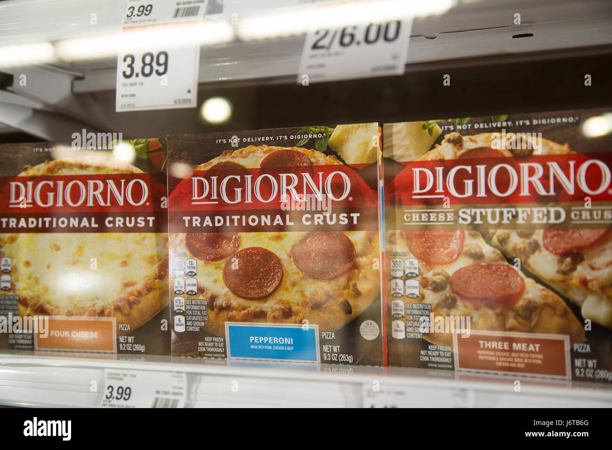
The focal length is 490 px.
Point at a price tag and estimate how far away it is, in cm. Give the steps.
Location: (418, 397)
Opposite edges: (361, 397), (477, 399)
Apparent span = sqrt((477 - 361)^2 + (399 - 397)^2) = 116 px
Physical span ≈ 8.1 cm
Distance = focal length * physical span / apparent span = 490 * 8.1 / 116 = 34.2 cm
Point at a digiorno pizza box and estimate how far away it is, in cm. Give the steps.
Location: (277, 244)
Opposite edges: (265, 130), (287, 360)
Apparent span = sqrt((287 - 265)^2 + (360 - 130)^2) = 231 px
Physical span ≈ 19.5 cm
Distance = focal length * physical span / apparent span = 490 * 19.5 / 231 = 41.4 cm
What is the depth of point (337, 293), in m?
0.40
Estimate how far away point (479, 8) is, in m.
0.38
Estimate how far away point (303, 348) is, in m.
0.41
